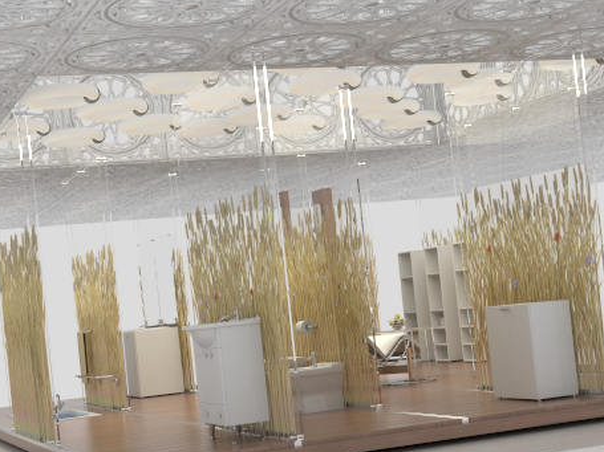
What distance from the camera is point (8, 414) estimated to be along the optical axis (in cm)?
1311

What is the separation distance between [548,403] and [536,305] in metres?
0.75

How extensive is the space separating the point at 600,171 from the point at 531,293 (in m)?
13.2

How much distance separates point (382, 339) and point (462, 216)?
2.34m

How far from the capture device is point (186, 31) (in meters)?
7.95

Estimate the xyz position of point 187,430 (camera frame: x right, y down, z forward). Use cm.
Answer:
(-90, 161, 915)

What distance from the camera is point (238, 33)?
820 centimetres

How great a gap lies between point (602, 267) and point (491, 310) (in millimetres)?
961

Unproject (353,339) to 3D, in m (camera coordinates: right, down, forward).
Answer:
(0.42, 0.93, 9.56)

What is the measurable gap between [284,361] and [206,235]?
1605 millimetres

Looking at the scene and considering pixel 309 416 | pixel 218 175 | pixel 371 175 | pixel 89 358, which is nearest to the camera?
pixel 218 175

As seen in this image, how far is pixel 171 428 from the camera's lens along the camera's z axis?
9394 mm

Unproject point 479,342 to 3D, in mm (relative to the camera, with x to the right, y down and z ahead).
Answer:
(1515, 1005, 10191)

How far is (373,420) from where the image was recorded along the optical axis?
336 inches

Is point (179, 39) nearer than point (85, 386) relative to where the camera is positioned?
Yes

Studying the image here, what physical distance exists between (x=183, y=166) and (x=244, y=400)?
7.29 feet

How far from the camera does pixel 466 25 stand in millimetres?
8819

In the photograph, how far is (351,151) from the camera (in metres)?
9.55

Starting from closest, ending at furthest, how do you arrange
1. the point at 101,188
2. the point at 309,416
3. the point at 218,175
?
the point at 218,175
the point at 309,416
the point at 101,188

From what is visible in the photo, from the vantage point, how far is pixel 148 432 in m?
9.24

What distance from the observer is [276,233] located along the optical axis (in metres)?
7.73

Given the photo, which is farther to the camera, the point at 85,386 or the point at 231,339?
the point at 85,386

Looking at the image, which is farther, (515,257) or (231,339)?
(515,257)
